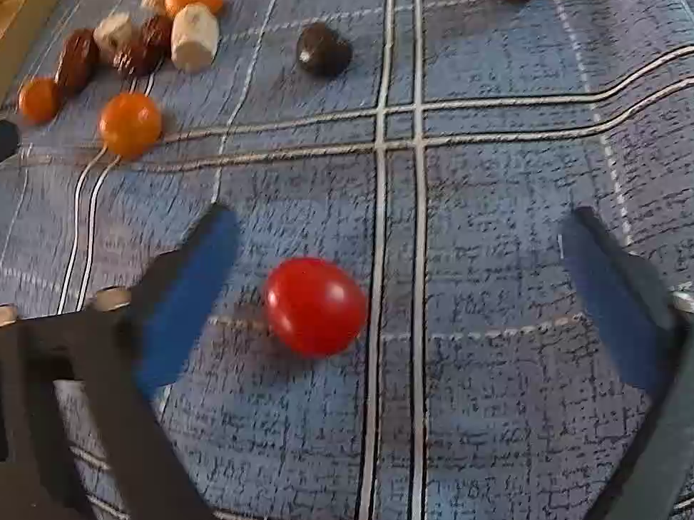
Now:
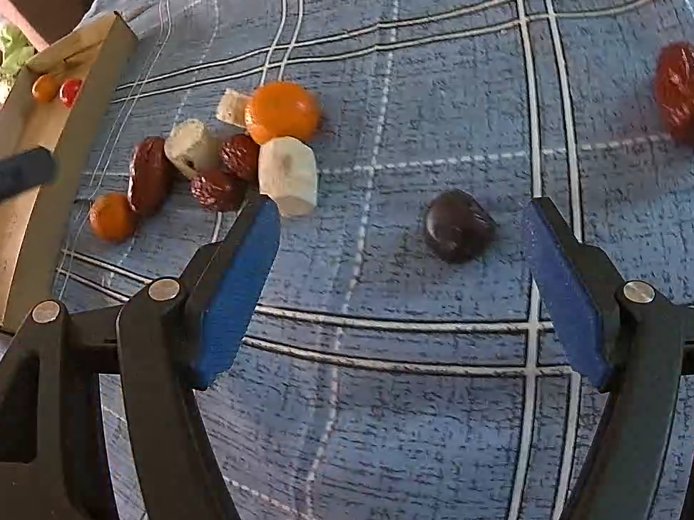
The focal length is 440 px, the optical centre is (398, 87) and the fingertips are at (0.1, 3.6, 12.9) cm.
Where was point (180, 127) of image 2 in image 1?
[108, 19]
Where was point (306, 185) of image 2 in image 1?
[208, 35]
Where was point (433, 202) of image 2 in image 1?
[304, 32]
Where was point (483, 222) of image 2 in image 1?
[343, 43]
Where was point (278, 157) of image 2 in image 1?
[188, 15]
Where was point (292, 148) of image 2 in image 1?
[200, 10]
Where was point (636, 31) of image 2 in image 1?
out of view
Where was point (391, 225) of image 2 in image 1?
[273, 63]
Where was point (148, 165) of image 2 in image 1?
[76, 52]
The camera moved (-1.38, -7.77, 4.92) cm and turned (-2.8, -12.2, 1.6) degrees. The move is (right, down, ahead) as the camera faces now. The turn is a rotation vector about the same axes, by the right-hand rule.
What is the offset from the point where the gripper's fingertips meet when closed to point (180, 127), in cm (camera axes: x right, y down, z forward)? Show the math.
Same point in image 1: (108, 19)
Lens distortion: too large to triangulate
Depth by eye ≈ 23.5 cm
Right of the camera ≈ -12.8 cm
Down from the camera ≈ 2.4 cm
From the fingertips = (right, down, depth) - fingertips = (-12.8, 2.4, 23.5) - (0.1, 3.6, 12.9) = (-12.9, -1.2, 10.6) cm
Between the fingers? no
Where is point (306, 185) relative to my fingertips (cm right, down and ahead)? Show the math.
Same point in image 1: (208, 35)
Lens distortion: noticeable, but triangulation still works here
With the camera's turn undone = (208, 35) rotated by (2.8, 12.2, -1.6) degrees = (309, 21)
Parallax in y = 21 - 185 = -164 px
Pixels from centre = 21 - 87 = -66 px
Depth = (focal length * move down - pixels from centre * move ahead) / parallax = (440 * (-7.77) - (-66) * 4.92) / (-164) = (-3418.8 - (-324.72)) / (-164) = -3094.08 / (-164) = 18.9 cm
Right of the camera ≈ -4.1 cm
Down from the camera ≈ 4.4 cm
From the fingertips = (right, down, depth) - fingertips = (-4.1, 4.4, 18.9) - (0.1, 3.6, 12.9) = (-4.2, 0.8, 6.0) cm
Between the fingers? no
